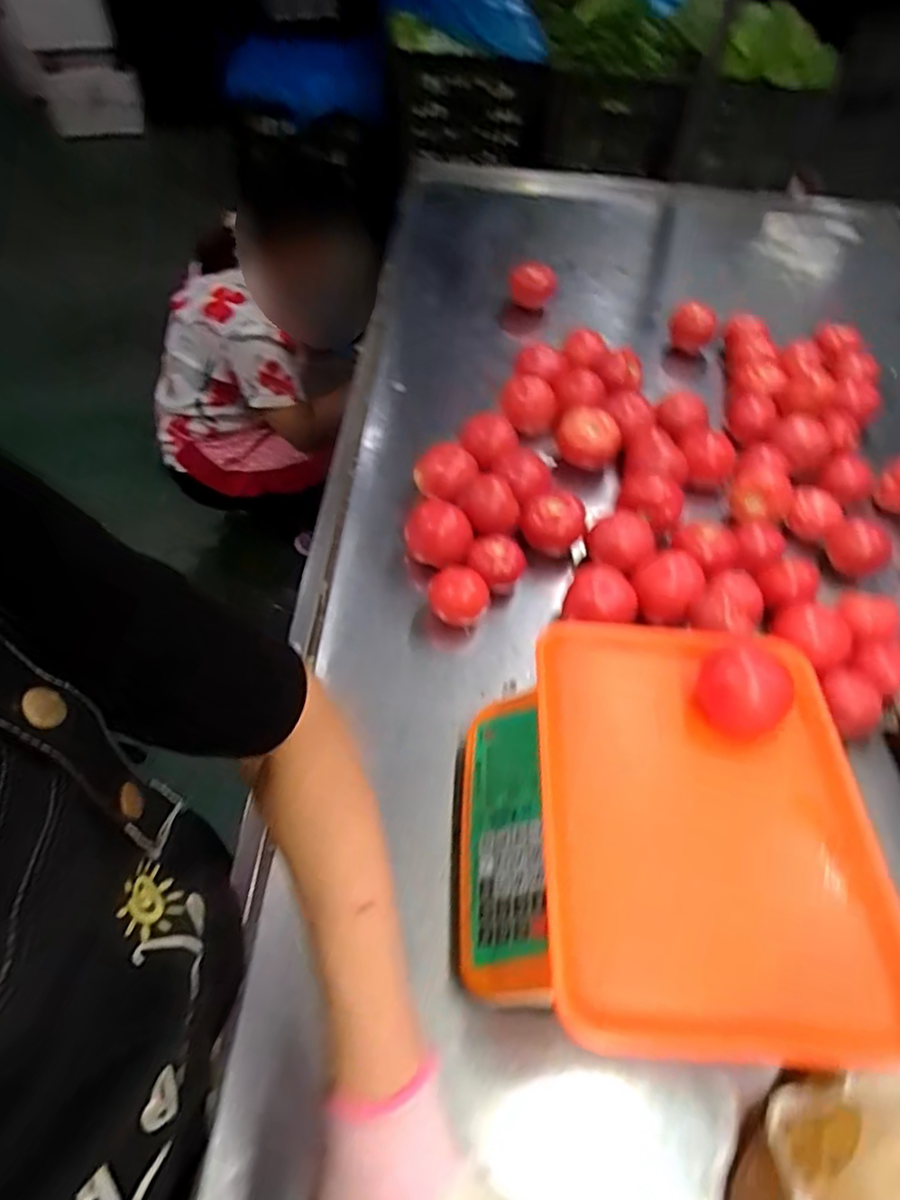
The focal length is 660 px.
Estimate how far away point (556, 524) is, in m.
0.739
